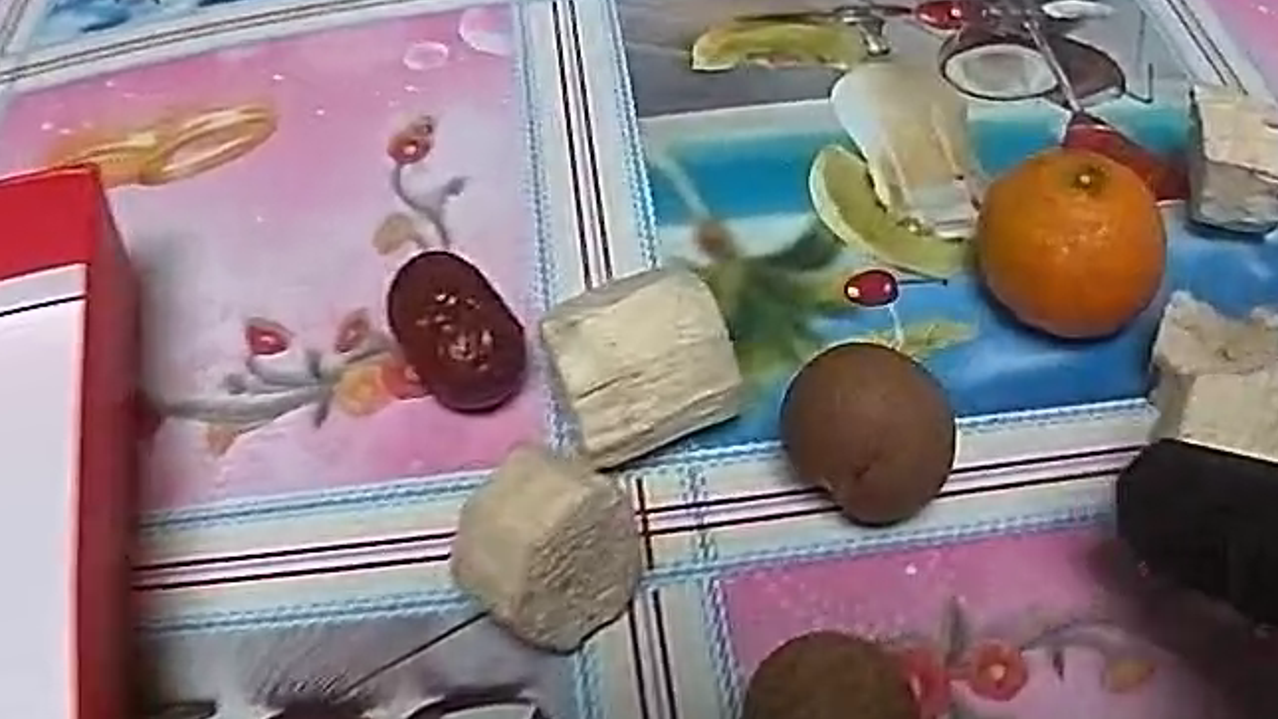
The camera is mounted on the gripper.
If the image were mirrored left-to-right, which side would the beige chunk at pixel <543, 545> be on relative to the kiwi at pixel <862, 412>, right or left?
Right

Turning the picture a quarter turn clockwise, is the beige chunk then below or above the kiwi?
Above

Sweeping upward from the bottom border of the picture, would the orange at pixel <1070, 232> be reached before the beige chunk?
No

